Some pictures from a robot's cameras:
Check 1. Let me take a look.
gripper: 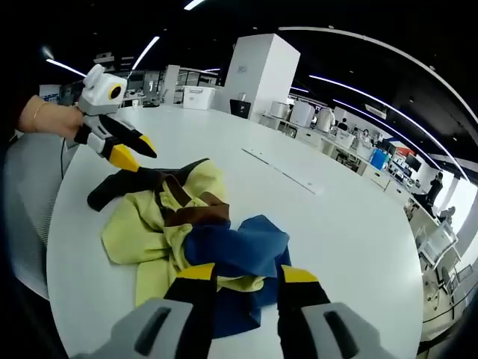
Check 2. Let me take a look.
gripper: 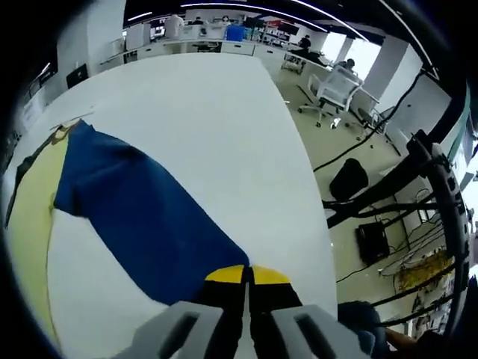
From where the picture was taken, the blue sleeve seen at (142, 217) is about 11.1 cm away.
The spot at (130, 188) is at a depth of 11.9 cm.
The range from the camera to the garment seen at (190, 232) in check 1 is 14.9 cm.
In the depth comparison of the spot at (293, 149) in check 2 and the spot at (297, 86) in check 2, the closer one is the spot at (293, 149) in check 2.
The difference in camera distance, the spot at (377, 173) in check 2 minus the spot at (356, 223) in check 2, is 49.4 cm.
